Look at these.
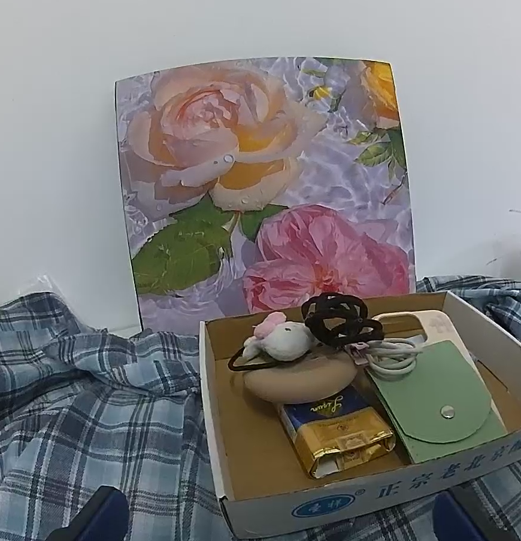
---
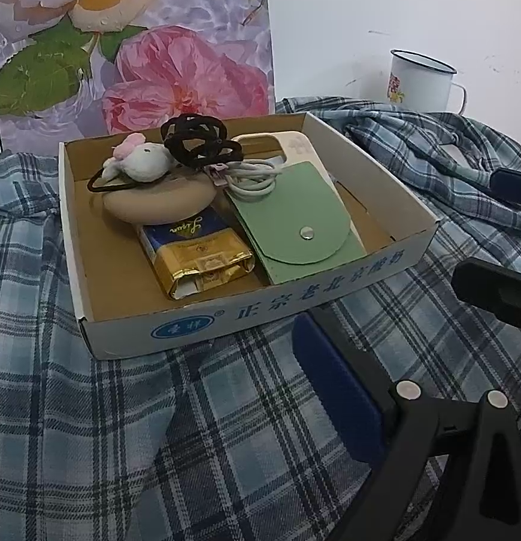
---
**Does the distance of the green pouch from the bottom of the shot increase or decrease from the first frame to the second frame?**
Increase.

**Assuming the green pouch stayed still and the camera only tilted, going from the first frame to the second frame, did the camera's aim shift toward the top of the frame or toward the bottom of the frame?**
Toward the bottom of the frame.

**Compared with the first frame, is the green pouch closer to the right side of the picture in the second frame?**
No.

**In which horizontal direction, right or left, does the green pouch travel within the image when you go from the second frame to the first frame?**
Right.

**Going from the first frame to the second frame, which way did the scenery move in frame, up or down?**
Up.

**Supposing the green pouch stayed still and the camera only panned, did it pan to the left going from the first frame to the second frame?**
No.

